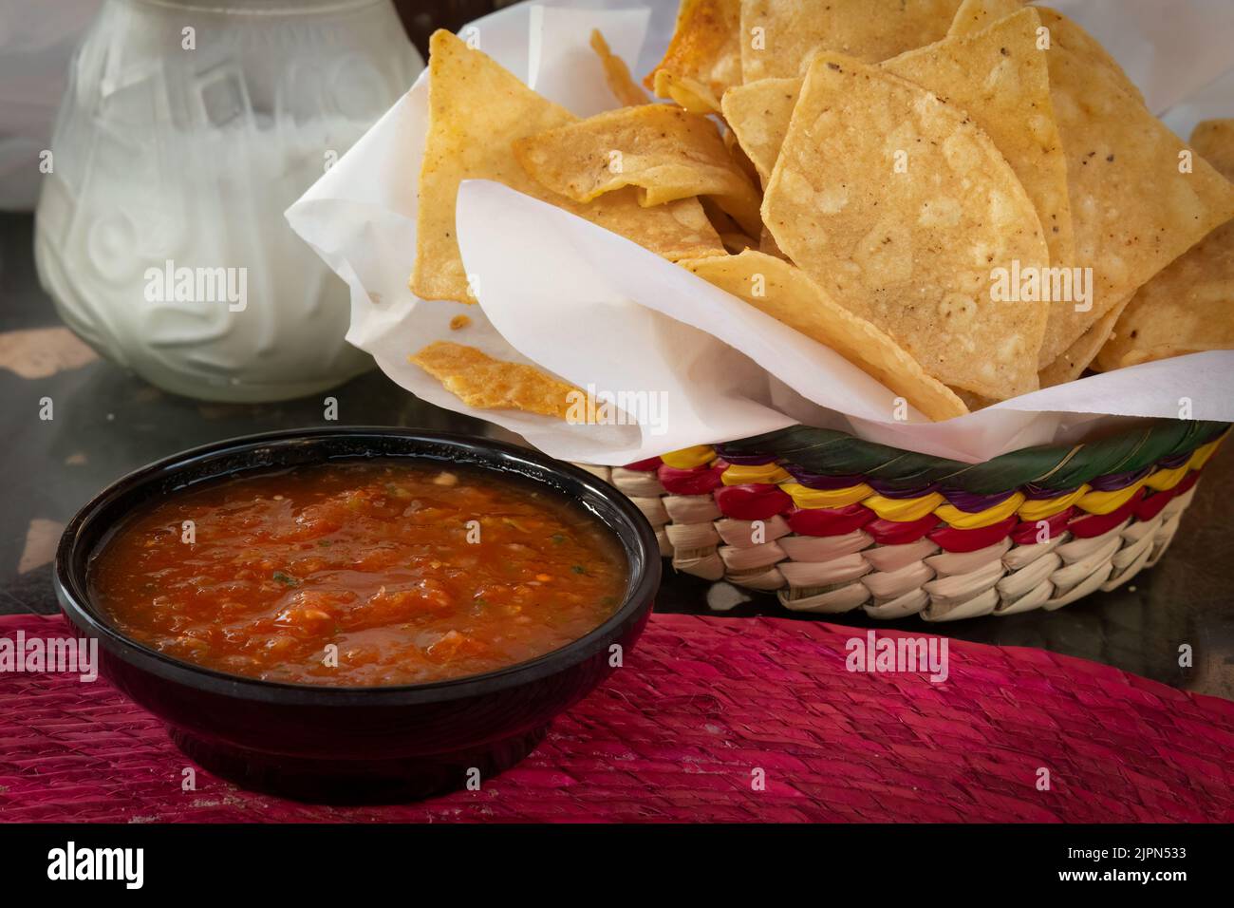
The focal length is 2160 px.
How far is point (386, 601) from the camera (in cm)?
40.5
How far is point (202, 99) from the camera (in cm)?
54.7
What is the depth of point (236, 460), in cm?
45.6
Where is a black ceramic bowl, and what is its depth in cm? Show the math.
Pixel: (357, 719)
Edge pixels: (70, 620), (628, 650)
Apparent span = √((628 − 70)² + (650 − 620)²) = 559 px
Real span ≈ 10.3 cm
Distance from the camera = focal length × real span ÷ apparent span = 2160 × 10.3 ÷ 559 = 39.8 cm
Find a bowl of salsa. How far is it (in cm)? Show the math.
Pixel: (357, 605)
Edge pixels: (61, 605), (653, 595)
Apparent span = √((653 − 61)² + (605 − 595)²) = 592 px
Real span ≈ 11.3 cm
Distance from the camera = focal length × real span ÷ apparent span = 2160 × 11.3 ÷ 592 = 41.2 cm
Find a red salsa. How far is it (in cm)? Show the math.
Pixel: (361, 575)
Edge pixels: (90, 578), (624, 571)
Apparent span = √((624 − 90)² + (578 − 571)²) = 534 px
Real span ≈ 10.3 cm
Distance from the camera = focal length × real span ÷ apparent span = 2160 × 10.3 ÷ 534 = 41.7 cm
